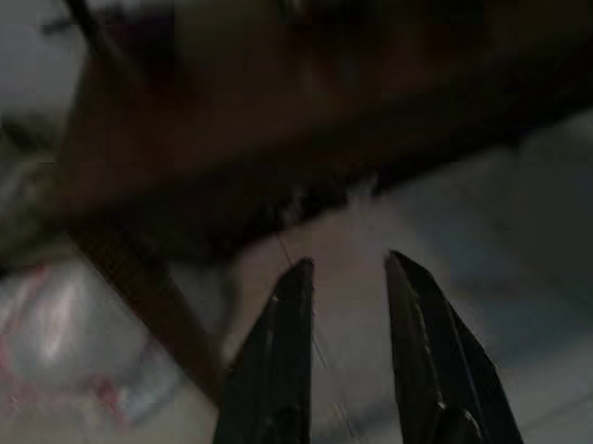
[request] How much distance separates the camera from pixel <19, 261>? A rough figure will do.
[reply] 861 mm.
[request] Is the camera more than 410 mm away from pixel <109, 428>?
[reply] Yes.
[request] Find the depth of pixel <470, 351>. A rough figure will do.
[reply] 76 mm.
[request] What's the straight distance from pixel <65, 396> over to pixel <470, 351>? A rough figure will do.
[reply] 911 mm.
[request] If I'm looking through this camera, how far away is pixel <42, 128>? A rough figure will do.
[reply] 996 mm.
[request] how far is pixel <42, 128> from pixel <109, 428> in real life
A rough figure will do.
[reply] 657 mm.
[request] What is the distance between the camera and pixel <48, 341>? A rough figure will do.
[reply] 748 mm.
